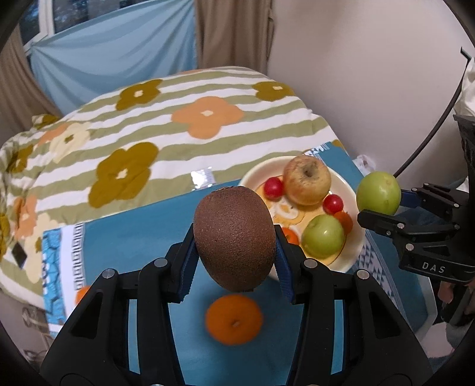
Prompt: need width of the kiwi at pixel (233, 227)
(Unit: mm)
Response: 43 millimeters

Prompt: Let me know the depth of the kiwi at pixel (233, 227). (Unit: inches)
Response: 3.5 inches

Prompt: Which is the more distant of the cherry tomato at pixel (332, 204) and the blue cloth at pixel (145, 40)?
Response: the blue cloth

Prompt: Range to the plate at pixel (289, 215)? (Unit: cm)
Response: 25.6 centimeters

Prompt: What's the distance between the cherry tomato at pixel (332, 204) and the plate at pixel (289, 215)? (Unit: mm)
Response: 67 millimeters

